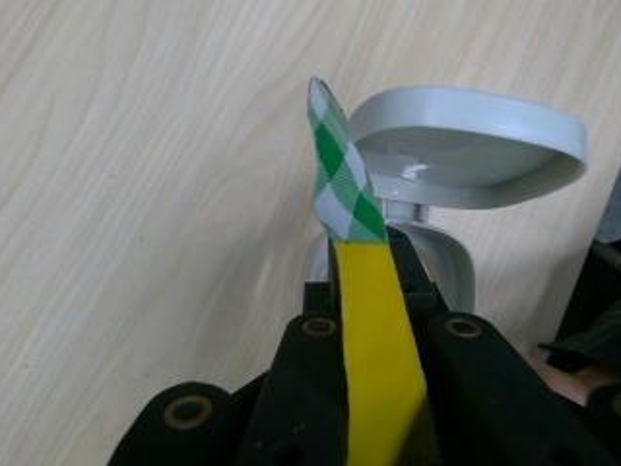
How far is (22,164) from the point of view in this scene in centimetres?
26.9

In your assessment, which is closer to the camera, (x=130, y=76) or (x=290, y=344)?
(x=290, y=344)

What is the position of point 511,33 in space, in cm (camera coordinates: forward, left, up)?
(30.8, -15.1, 14.9)

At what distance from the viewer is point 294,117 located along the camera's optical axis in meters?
0.288

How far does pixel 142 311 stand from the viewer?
268 mm

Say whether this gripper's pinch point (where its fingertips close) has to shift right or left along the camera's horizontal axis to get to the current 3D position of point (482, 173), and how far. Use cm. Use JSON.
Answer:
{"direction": "right", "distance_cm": 5.4}

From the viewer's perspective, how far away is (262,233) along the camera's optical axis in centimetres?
27.9

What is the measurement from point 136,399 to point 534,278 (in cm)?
27.9

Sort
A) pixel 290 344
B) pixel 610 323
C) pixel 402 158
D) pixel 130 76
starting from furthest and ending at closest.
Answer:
pixel 130 76 > pixel 610 323 > pixel 402 158 > pixel 290 344

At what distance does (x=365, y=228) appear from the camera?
8.9 centimetres

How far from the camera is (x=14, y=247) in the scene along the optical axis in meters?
0.265

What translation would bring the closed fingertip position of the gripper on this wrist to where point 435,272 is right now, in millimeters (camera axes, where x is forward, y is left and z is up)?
(90, -47, -12)

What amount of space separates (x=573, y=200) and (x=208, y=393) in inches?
12.68

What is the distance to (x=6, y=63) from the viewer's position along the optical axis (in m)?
0.273

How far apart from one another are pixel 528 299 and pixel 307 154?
187mm

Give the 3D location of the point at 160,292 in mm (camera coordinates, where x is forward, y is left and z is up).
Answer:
(270, 95, -37)

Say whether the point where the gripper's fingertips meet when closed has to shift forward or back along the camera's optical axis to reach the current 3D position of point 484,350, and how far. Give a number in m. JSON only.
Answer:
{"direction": "back", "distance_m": 0.047}

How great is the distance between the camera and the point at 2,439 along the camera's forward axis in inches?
10.07

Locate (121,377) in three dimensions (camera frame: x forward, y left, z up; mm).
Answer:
(264, 117, -89)

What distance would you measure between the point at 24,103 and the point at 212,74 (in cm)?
11.8

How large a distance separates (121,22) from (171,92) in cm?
5.7

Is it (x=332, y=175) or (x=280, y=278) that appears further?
(x=280, y=278)

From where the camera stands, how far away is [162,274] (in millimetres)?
271

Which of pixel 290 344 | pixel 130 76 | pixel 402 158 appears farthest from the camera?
pixel 130 76

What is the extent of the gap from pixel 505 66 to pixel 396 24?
87mm

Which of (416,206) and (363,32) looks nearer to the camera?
(416,206)

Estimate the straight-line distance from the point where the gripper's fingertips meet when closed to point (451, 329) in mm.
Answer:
42
